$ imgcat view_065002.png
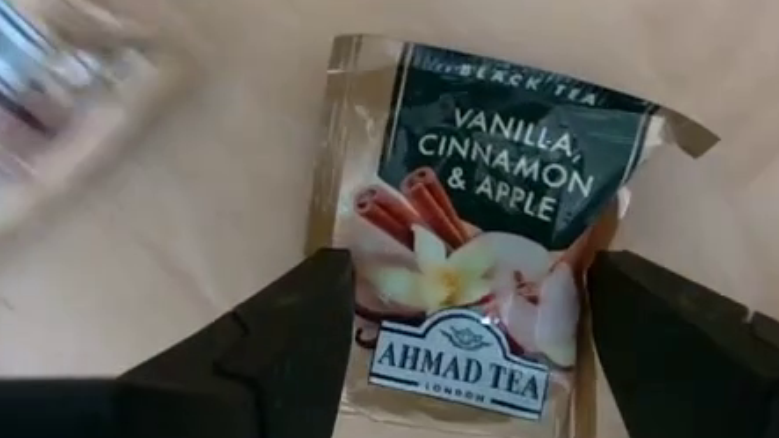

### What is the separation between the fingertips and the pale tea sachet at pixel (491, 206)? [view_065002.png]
0.021 m.

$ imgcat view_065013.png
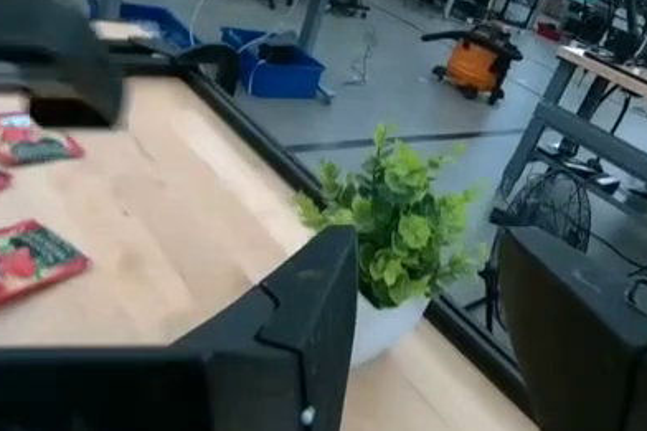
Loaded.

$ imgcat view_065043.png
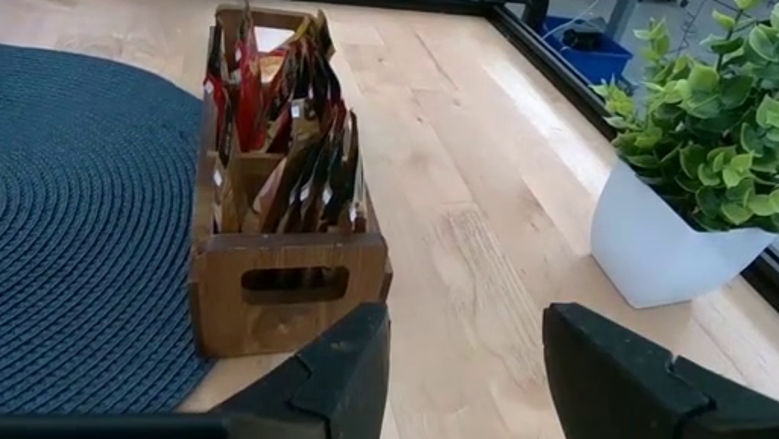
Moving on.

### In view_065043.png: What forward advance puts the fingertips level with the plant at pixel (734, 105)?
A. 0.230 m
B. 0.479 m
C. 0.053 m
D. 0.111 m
D

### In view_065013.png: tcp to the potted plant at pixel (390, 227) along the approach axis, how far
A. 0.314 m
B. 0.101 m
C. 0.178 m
C

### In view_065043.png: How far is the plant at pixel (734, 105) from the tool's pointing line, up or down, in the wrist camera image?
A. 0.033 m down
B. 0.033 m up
B

